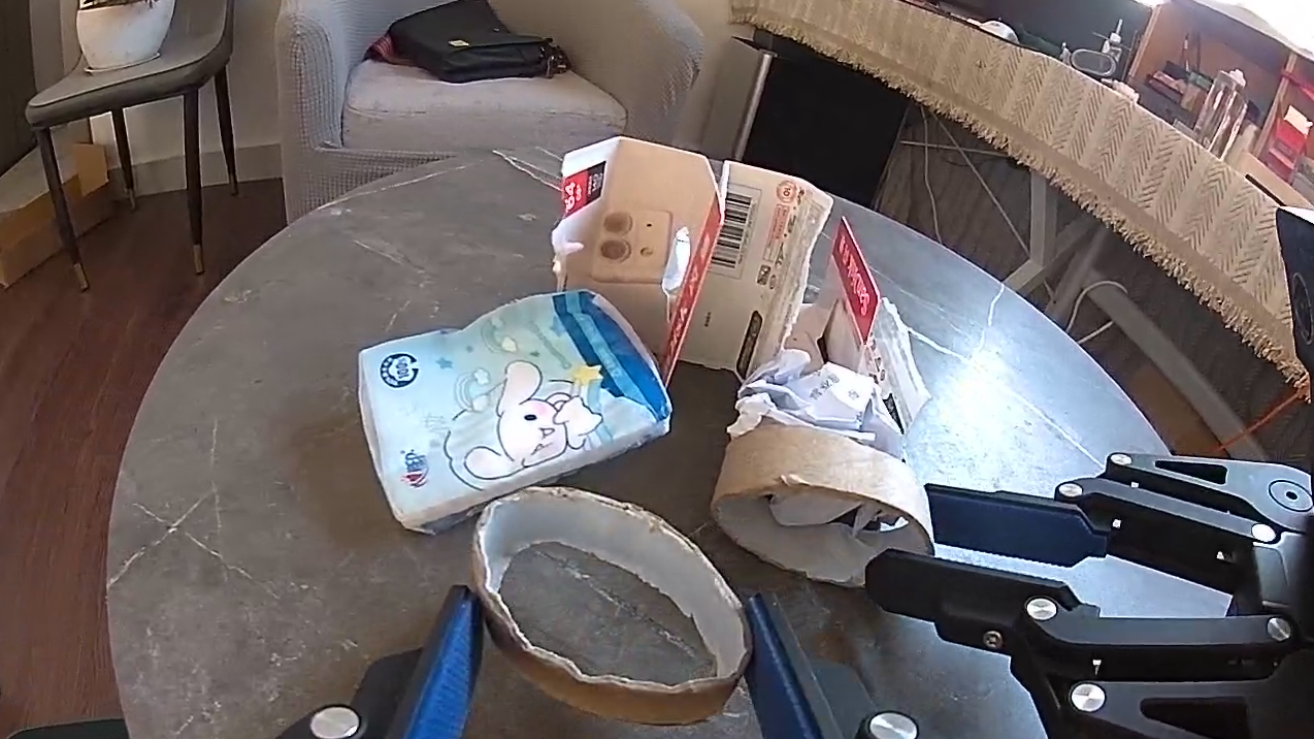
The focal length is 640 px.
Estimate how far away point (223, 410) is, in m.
0.168
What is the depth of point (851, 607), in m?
0.161
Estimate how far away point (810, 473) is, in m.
0.147
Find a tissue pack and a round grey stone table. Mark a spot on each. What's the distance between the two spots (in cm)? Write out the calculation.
Tissue pack: pixel (503, 408), depth ≈ 16.2 cm
Round grey stone table: pixel (225, 480), depth ≈ 15.1 cm
Difference in the image plane ≈ 8.1 cm
Depth difference = 16.2 - 15.1 = 1.1 cm
Straight-line distance = sqrt(difference in the image plane^2 + depth difference^2) = sqrt(8.1^2 + 1.1^2) = 8.2 cm
